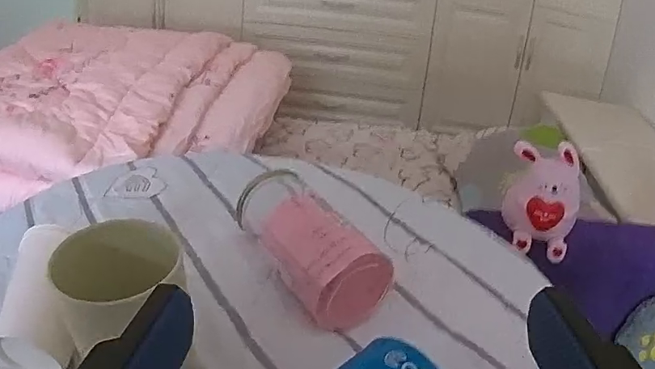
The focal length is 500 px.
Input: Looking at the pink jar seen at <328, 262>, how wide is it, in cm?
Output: 6.0 cm
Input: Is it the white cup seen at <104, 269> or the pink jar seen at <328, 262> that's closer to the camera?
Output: the white cup
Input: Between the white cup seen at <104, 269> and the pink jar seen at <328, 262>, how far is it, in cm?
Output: 14.5 cm
